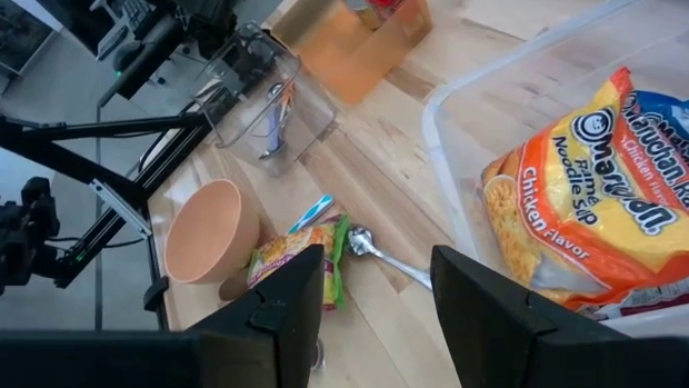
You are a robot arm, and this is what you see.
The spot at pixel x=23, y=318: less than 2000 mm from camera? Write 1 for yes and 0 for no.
0

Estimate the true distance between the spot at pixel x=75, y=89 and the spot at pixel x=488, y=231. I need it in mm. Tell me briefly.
Roughly 4439 mm in a straight line.

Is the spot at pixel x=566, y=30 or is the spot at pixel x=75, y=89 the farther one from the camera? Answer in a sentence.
The spot at pixel x=75, y=89 is the farther one.

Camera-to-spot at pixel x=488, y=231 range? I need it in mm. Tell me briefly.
Approximately 261 mm.

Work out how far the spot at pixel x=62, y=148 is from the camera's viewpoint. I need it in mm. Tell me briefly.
Somewhere near 654 mm.

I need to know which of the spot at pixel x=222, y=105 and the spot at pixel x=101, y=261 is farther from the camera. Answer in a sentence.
The spot at pixel x=101, y=261 is the farther one.

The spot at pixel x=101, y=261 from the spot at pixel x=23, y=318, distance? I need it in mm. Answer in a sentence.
That's roughly 936 mm.

